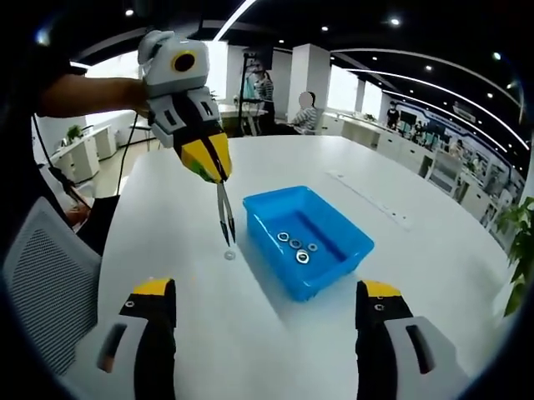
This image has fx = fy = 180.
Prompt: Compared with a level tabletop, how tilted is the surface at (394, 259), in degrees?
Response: 0

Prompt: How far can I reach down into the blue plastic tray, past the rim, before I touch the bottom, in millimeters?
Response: 50

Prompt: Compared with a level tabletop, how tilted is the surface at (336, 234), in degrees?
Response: 81

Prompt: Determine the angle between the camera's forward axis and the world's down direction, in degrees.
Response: 57

